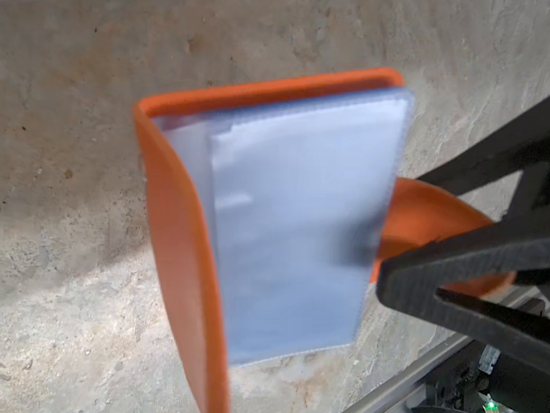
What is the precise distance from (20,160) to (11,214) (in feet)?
0.07

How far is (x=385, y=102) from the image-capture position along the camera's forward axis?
10.4 cm

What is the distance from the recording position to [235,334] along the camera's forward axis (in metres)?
0.13

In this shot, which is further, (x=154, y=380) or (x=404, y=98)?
(x=154, y=380)

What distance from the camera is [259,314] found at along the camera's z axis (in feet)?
0.43

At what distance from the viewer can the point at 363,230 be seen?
124 millimetres

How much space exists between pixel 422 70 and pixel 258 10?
14.9 cm

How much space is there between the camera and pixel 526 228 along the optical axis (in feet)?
0.37

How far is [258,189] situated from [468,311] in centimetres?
7.4

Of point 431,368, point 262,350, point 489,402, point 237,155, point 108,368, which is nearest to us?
point 237,155

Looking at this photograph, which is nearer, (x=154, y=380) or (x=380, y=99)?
(x=380, y=99)

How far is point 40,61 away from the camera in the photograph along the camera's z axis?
15.4 cm

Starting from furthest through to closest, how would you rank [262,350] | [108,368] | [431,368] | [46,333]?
[431,368] → [108,368] → [46,333] → [262,350]

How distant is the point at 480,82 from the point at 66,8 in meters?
0.33

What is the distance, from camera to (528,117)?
143 millimetres

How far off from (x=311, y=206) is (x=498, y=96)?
338 millimetres

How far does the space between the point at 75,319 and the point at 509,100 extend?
0.40 meters

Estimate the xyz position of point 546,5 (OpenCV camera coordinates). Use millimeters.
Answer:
(240, -167, 412)

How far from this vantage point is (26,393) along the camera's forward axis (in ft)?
0.52

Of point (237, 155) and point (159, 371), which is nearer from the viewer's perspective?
point (237, 155)

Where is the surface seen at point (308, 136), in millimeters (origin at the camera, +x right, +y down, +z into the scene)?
(7, -16, 101)

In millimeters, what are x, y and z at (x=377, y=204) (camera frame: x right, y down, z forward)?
(29, 0, 120)

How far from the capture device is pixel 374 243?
129mm
